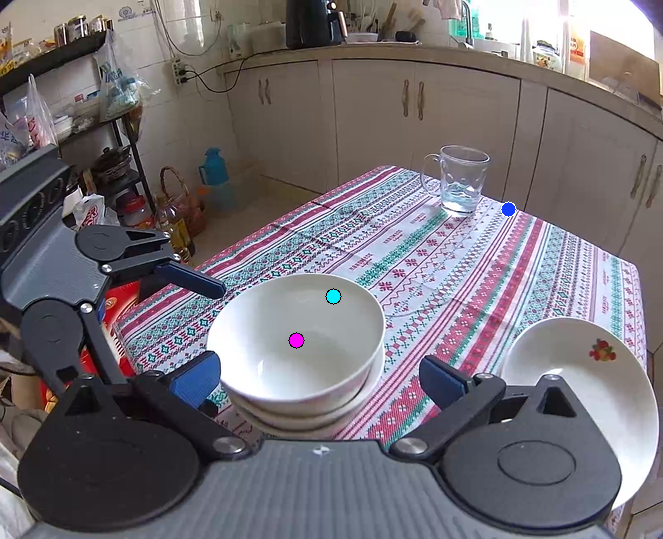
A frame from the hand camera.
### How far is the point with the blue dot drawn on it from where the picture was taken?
45.5 centimetres

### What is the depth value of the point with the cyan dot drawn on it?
22.3 centimetres

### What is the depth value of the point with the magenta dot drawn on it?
22.6 centimetres

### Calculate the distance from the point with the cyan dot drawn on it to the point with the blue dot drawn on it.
41.7 centimetres

